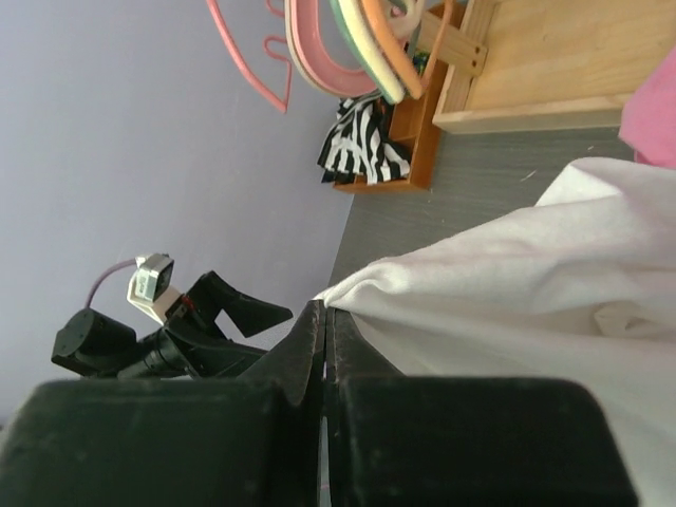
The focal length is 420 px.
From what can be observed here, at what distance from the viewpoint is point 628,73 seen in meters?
0.49

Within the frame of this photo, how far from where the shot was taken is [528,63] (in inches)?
24.23

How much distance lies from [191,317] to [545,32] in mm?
634

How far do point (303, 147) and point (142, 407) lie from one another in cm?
94.0

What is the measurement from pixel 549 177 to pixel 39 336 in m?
0.90

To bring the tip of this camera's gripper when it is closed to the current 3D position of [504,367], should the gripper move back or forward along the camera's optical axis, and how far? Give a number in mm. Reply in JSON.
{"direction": "forward", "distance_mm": 23}

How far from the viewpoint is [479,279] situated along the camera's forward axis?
166 millimetres

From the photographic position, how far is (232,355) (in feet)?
1.46

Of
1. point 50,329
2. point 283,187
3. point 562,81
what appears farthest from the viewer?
point 283,187

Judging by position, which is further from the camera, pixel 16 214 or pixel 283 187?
pixel 283 187

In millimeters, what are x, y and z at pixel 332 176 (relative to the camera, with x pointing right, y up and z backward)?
(0, 178, -912)

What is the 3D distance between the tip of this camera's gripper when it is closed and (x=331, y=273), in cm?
89.0

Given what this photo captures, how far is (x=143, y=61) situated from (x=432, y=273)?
78.4cm

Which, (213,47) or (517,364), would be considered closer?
(517,364)

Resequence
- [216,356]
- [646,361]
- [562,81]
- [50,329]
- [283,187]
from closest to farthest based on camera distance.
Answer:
1. [646,361]
2. [216,356]
3. [562,81]
4. [50,329]
5. [283,187]

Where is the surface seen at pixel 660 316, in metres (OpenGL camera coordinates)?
(0.150, -0.027, -0.188)

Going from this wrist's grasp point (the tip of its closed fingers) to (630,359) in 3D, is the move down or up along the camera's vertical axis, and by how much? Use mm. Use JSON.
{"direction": "down", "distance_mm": 24}

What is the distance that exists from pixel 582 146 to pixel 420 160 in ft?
0.88

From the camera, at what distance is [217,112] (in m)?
0.83

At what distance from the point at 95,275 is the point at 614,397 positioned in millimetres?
837

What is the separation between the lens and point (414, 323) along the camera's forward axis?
15.8cm

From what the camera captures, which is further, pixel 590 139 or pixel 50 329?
pixel 50 329

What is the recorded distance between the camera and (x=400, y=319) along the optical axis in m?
0.16

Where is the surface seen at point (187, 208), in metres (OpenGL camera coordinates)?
(-0.294, 0.101, -0.840)

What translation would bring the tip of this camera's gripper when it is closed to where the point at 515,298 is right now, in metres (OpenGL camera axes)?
(0.078, 0.001, -0.021)

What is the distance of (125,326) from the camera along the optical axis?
0.48 meters

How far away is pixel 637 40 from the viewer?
492mm
